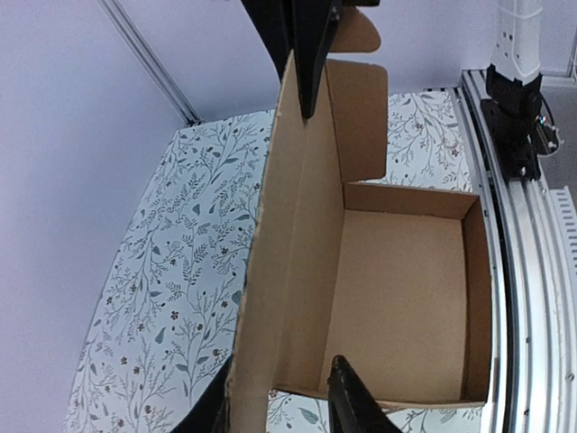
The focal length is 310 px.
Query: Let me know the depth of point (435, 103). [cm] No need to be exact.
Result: Somewhere near 54 cm.
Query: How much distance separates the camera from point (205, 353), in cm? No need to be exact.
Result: About 43 cm from the camera.
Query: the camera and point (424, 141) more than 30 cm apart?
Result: Yes.
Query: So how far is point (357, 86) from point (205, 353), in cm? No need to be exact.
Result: I'd say 41 cm.
